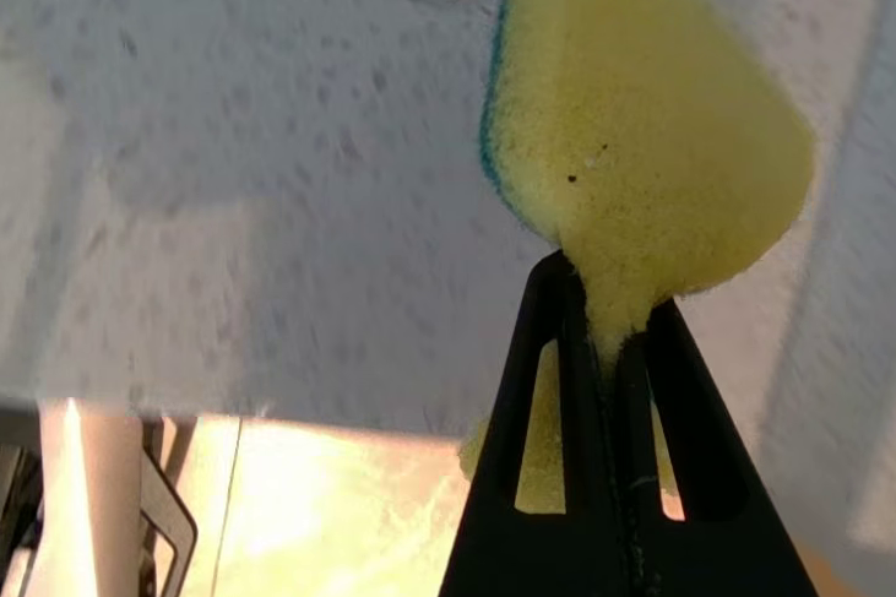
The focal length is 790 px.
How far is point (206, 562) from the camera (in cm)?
102.6
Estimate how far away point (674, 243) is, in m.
0.122
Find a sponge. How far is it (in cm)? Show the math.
Pixel: (645, 135)
Endpoints: (508, 203), (735, 34)
Size in pixels = √((735 - 508)² + (203 - 34)²) = 283 px
Physical size ≈ 4.7 cm
Depth = focal length · physical size / size in pixels = 790 · 4.7 / 283 = 13.1 cm
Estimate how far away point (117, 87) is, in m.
0.156
